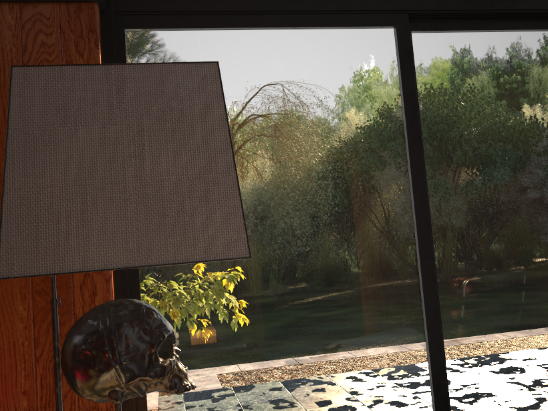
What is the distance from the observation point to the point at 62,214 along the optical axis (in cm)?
75

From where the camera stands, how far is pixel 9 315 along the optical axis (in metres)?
1.79

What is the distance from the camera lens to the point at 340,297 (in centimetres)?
207

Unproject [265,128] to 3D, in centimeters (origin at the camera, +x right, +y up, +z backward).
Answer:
(-3, 27, -206)

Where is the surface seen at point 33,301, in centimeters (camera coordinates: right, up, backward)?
(-73, -29, -181)

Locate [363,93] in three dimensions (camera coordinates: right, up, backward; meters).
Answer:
(0.33, 0.41, -2.14)

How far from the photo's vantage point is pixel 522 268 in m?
2.26

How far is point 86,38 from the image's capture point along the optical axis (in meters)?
1.89

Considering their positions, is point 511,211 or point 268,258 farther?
point 511,211

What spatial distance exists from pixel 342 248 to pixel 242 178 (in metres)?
0.43

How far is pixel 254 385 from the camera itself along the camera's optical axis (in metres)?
1.99

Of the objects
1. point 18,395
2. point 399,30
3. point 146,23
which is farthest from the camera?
point 399,30

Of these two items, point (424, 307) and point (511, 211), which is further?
point (511, 211)

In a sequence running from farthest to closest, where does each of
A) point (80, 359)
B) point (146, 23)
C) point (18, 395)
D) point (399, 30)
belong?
point (399, 30) → point (146, 23) → point (18, 395) → point (80, 359)

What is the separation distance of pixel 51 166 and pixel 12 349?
1.24 metres

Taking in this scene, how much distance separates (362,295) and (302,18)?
1.01m

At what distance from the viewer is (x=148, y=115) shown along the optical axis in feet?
2.59

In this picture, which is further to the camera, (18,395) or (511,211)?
(511,211)

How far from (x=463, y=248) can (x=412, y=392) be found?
21.9 inches

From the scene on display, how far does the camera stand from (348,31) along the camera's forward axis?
215 centimetres

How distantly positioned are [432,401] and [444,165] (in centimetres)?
85

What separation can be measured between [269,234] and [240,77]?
1.83 feet

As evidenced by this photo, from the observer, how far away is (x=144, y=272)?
195 centimetres
